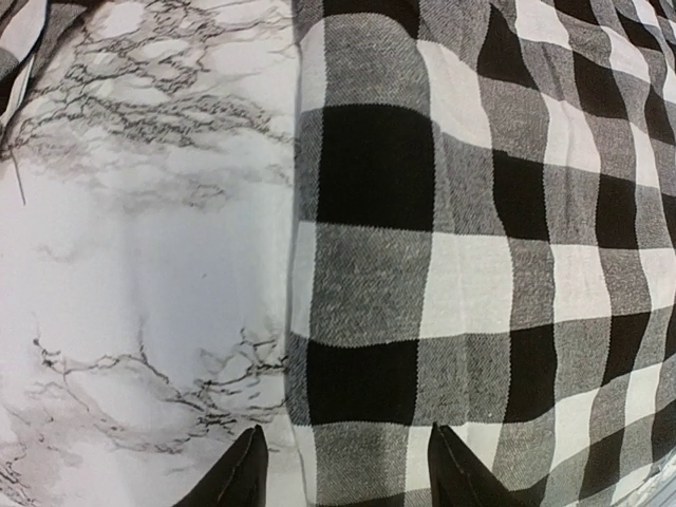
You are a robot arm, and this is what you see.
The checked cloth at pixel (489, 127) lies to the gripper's right.
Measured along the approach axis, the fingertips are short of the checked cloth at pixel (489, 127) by 9.4 centimeters.
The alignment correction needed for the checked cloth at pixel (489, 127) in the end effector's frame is 6.4 centimeters to the right and 8.1 centimeters up.
